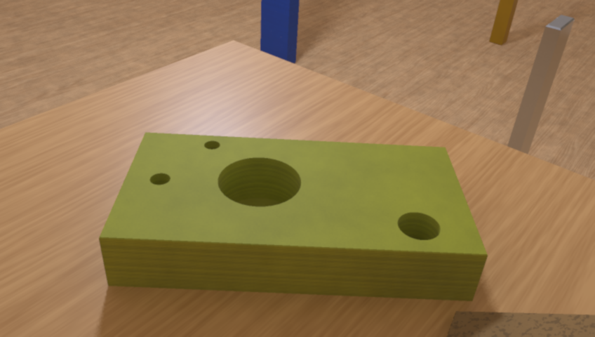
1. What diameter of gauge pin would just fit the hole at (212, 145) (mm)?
10
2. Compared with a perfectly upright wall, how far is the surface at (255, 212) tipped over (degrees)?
90
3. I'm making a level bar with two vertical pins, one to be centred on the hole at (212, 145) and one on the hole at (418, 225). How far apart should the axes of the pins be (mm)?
143
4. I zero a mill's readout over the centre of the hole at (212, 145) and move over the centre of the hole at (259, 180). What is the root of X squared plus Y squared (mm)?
50
